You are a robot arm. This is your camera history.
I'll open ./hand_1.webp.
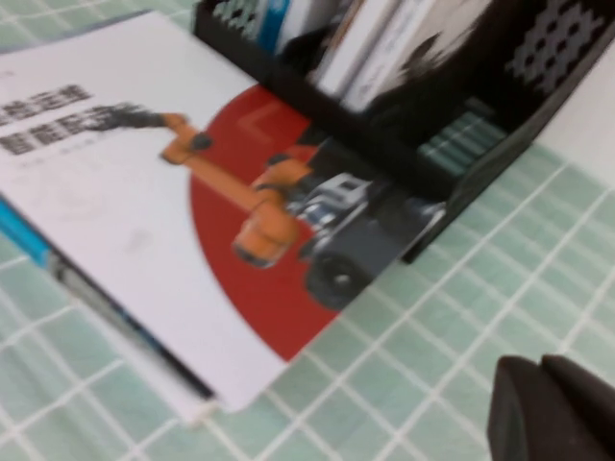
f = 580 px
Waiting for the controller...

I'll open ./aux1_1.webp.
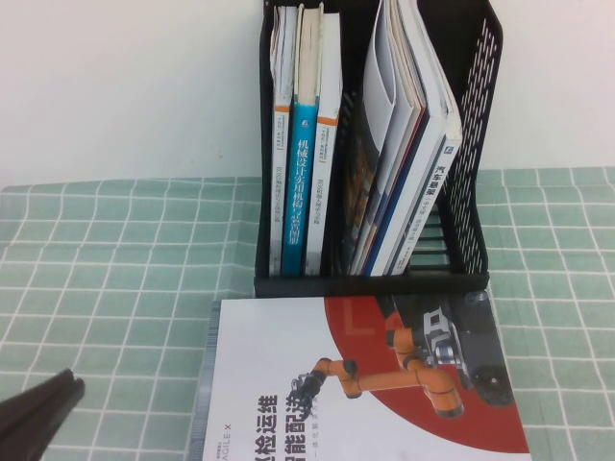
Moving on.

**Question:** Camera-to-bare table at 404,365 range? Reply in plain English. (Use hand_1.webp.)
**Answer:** Around 39.0 centimetres.

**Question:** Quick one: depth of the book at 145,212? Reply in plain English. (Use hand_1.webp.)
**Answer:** Around 34.8 centimetres.

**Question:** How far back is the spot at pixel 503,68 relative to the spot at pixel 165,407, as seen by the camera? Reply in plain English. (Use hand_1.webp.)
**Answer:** by 27.7 centimetres

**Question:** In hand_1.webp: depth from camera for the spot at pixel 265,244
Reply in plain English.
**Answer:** It's roughly 35.2 centimetres from the lens.

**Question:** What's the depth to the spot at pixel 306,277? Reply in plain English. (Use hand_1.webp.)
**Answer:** Approximately 34.3 centimetres.

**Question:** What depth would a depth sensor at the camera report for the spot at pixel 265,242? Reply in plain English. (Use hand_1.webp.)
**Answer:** About 35.4 centimetres.

